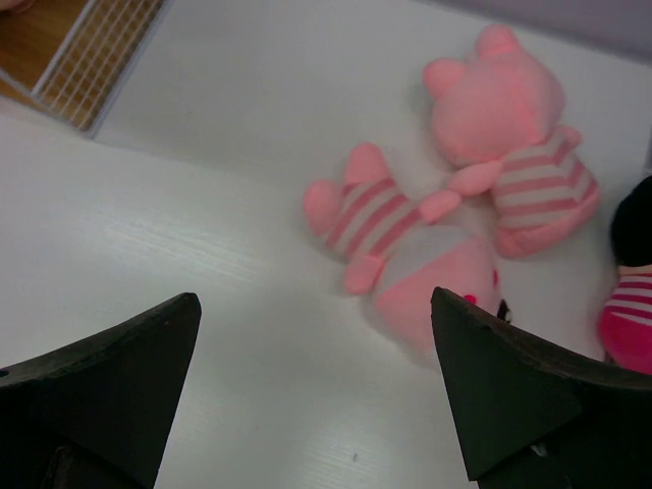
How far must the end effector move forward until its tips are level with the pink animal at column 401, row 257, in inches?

4.4 inches

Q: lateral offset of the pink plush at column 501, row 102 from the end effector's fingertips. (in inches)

right by 5.8 inches

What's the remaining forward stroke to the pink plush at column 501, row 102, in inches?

8.6 inches

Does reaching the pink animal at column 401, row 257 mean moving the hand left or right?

right

